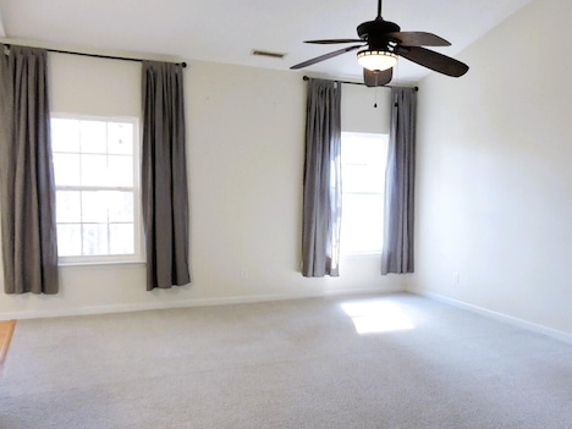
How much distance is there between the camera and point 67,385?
3.12 m

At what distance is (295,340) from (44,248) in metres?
2.74

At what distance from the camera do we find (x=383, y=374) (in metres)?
3.20

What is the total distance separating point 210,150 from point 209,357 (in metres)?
2.62

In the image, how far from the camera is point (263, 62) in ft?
18.1

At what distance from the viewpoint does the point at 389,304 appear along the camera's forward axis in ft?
17.8

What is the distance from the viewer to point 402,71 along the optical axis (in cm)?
585

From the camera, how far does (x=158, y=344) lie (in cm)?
401

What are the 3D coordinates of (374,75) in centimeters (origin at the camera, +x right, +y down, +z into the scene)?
(61, -95, 318)

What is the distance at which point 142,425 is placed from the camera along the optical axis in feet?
8.34

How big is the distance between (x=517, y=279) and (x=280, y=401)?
9.76ft

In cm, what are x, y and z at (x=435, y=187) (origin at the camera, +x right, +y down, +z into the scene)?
(193, -34, 580)

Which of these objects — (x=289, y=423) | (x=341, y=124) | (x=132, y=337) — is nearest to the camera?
(x=289, y=423)

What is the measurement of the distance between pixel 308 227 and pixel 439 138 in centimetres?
200

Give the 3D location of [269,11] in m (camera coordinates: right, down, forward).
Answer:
(-0.14, -1.88, 4.43)

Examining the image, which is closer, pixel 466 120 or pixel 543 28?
pixel 543 28

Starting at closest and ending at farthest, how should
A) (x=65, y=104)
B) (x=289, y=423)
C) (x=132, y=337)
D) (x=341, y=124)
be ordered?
(x=289, y=423) → (x=132, y=337) → (x=65, y=104) → (x=341, y=124)

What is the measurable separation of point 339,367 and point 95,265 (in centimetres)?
306

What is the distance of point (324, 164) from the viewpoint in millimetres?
5762

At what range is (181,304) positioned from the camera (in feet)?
17.7

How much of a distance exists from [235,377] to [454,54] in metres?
4.44

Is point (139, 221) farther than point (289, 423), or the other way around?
point (139, 221)

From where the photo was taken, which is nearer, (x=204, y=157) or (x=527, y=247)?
(x=527, y=247)
